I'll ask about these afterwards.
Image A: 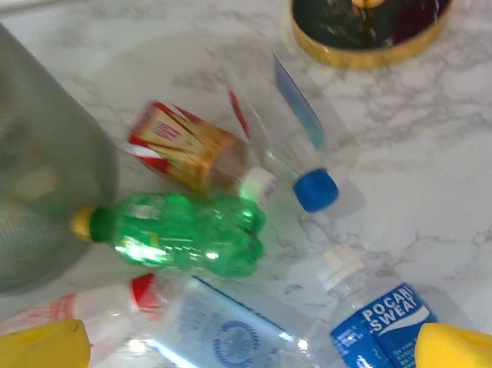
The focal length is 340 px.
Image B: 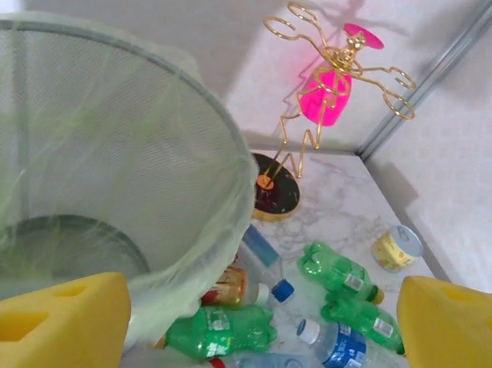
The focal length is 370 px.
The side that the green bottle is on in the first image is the left.
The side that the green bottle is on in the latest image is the right.
